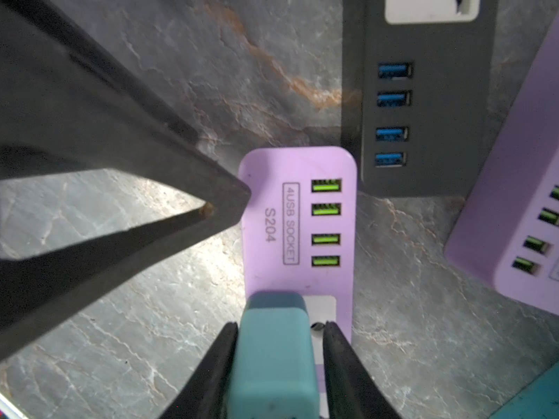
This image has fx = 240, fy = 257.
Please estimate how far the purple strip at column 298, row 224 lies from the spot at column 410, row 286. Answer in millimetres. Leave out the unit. 88
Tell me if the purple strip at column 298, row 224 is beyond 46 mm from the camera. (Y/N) Y
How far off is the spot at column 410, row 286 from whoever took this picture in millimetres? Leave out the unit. 140
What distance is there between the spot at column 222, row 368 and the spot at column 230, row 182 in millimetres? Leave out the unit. 54
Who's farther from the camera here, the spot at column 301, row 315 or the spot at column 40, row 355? spot at column 40, row 355
